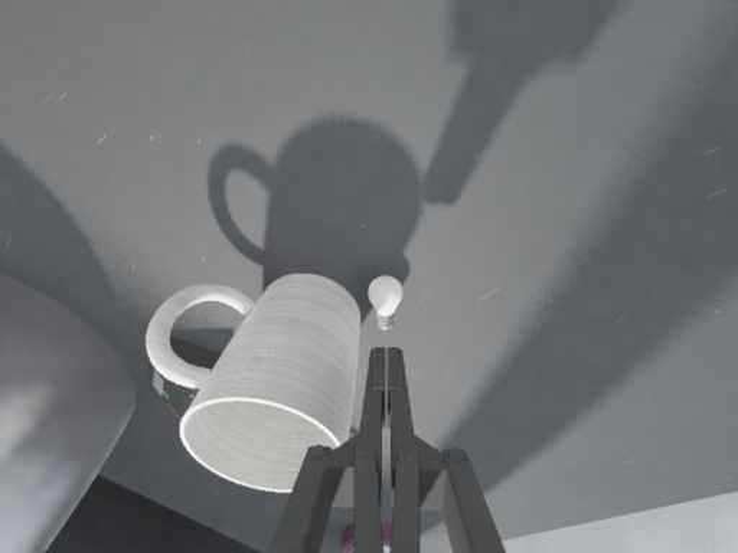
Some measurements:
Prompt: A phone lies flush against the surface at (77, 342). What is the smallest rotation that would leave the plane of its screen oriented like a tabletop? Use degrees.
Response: 83

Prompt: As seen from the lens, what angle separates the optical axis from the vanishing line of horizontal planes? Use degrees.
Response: 55

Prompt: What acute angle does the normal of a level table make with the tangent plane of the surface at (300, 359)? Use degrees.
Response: 1

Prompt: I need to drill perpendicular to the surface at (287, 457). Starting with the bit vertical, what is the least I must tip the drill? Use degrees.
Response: 89

